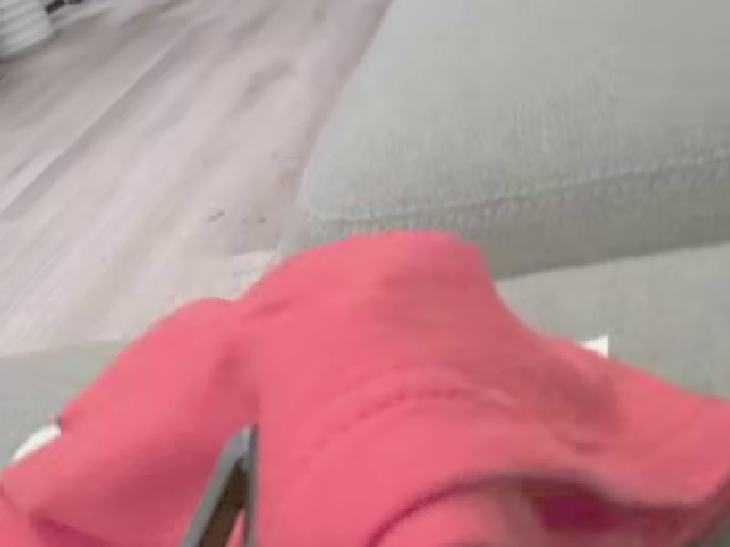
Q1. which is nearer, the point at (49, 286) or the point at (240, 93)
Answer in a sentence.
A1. Depth-wise, of the point at (49, 286) and the point at (240, 93), the nearer is the point at (49, 286).

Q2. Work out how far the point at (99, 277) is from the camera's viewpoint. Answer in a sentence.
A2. Relative to the camera, the point at (99, 277) sits at a depth of 1.33 m.

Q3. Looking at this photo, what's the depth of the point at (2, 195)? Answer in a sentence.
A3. From the lens, the point at (2, 195) is about 1.84 m away.

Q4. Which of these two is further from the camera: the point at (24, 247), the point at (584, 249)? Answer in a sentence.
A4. For the point at (24, 247) versus the point at (584, 249), the deeper object is the point at (24, 247).

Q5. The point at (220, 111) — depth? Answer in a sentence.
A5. The depth of the point at (220, 111) is 1.85 m.

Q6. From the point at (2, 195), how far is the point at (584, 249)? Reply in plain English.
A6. Straight-line distance, the point at (2, 195) to the point at (584, 249): 1.67 m.

